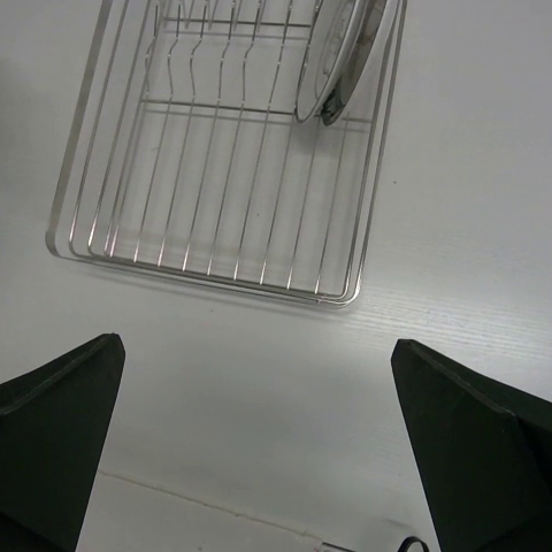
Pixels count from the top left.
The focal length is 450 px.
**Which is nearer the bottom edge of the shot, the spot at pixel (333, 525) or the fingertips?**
the spot at pixel (333, 525)

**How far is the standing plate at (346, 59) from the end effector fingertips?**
32 cm

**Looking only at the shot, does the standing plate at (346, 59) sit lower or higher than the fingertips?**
higher

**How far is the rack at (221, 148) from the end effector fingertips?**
43 cm

